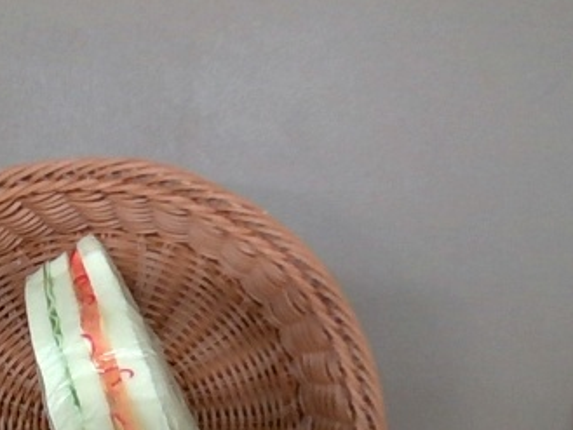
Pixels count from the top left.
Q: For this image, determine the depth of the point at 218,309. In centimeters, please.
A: The depth is 36.8 cm.
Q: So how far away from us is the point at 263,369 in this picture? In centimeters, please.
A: It's roughly 37.4 cm from the lens.
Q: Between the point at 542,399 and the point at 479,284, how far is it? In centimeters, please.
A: Around 7.9 cm.
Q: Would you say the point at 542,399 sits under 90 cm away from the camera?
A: yes
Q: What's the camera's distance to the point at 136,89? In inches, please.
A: Around 14.7 in.
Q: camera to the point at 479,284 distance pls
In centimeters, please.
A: Its depth is about 40.4 cm.
